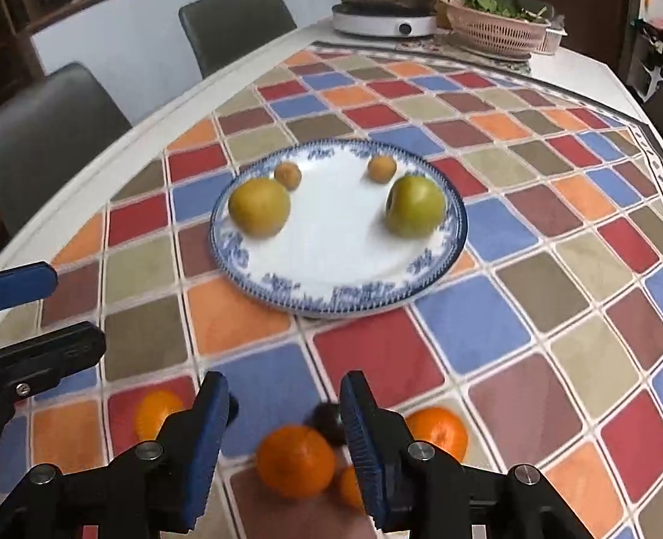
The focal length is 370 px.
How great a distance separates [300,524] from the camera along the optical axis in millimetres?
168

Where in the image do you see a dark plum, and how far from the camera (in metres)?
(327, 421), 0.186 metres

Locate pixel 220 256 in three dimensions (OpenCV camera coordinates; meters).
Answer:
(-0.087, -0.011, 0.282)

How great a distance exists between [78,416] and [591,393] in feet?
1.212

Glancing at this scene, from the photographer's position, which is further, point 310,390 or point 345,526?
point 310,390

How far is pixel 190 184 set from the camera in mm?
372

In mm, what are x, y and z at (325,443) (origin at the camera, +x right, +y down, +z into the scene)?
(-1, 88, 173)

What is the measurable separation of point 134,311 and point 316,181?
20.6 centimetres

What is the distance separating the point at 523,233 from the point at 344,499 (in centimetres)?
26.3

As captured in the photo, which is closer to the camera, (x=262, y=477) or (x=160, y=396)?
(x=262, y=477)

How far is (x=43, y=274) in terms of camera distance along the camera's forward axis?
138mm

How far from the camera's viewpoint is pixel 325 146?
0.379m

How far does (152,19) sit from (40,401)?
118.2 cm

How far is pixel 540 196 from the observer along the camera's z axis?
1.104 feet

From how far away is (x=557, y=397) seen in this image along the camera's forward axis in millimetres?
206

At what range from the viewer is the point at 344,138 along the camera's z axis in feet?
1.255

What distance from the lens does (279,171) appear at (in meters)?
0.336

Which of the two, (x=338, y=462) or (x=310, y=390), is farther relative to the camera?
(x=310, y=390)
